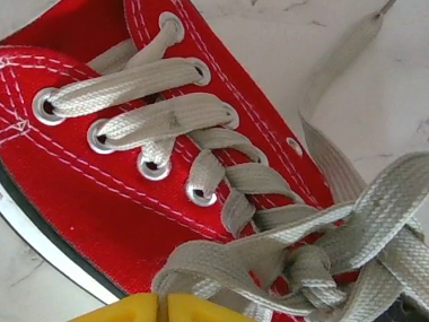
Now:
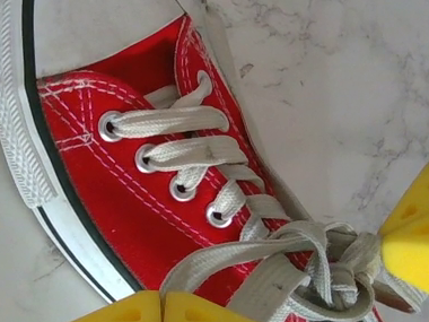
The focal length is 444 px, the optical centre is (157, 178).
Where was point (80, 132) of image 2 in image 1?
[13, 121]
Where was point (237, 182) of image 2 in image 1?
[213, 152]
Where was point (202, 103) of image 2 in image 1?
[164, 56]
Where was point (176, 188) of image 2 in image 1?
[145, 166]
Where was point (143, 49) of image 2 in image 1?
[79, 2]
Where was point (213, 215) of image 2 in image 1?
[195, 192]
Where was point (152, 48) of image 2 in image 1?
out of view
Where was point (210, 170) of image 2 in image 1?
[179, 140]
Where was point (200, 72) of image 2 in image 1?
[163, 15]
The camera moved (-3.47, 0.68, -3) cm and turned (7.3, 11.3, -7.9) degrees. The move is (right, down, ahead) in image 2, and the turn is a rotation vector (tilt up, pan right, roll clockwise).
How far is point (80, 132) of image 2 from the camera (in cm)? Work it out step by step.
Same point in image 1: (13, 121)
Lens distortion: small
Corrected for the turn = (13, 121) rotated by (-7.3, -11.3, 7.9) degrees = (-83, 148)
Disparity in x = -83 - 80 = -163 px
Pixels from centre = -83 - 157 = -240 px
Depth = (focal length * move right - pixels from centre * move ahead) / disparity = (444 * (-3.47) - (-240) * (-3)) / (-163) = (-1540.68 - 720) / (-163) = -2260.68 / (-163) = 13.9 cm
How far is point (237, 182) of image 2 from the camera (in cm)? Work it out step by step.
Same point in image 1: (213, 152)
Lens distortion: small
Corrected for the turn = (213, 152) rotated by (-7.3, -11.3, 7.9) degrees = (124, 211)
Disparity in x = 124 - 237 = -113 px
Pixels from centre = 124 - 157 = -33 px
Depth = (focal length * move right - pixels from centre * move ahead) / disparity = (444 * (-3.47) - (-33) * (-3)) / (-113) = (-1540.68 - 99) / (-113) = -1639.68 / (-113) = 14.5 cm
